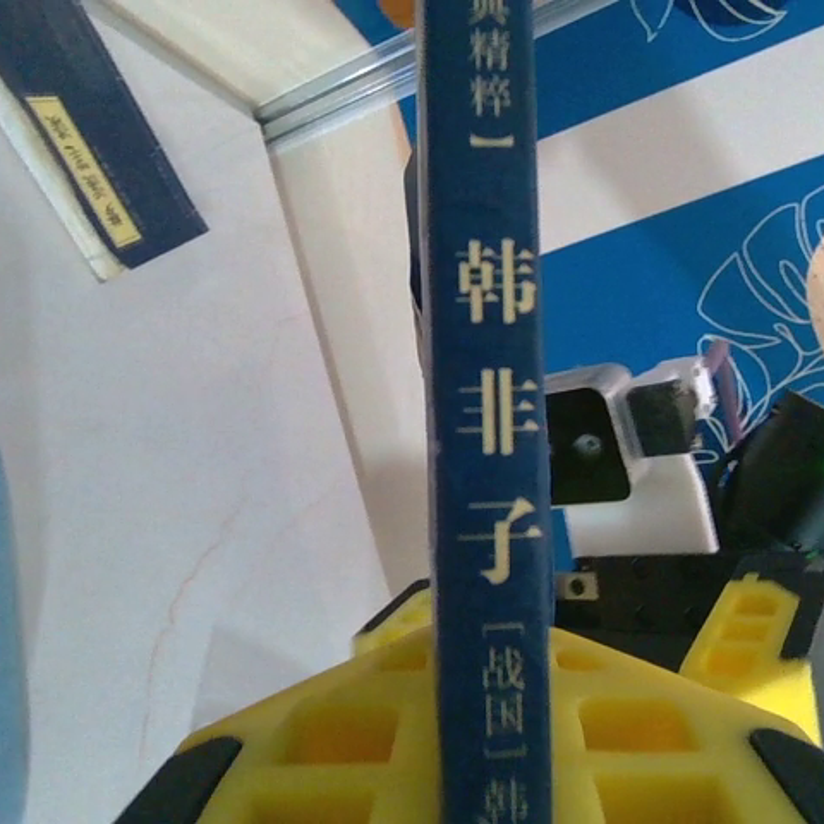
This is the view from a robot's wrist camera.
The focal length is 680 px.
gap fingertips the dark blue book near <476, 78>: 0.073 m
